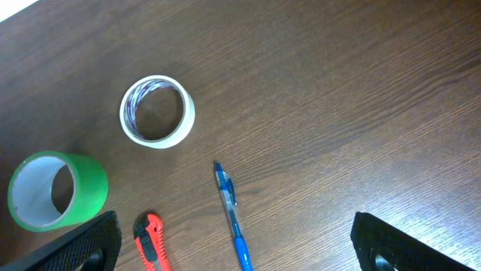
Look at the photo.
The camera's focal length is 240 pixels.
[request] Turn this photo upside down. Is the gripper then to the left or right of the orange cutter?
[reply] left
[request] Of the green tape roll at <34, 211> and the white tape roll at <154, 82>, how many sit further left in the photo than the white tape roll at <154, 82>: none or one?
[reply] one
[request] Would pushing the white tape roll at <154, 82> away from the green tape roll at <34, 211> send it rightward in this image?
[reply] yes
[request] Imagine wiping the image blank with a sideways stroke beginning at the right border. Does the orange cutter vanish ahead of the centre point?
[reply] no
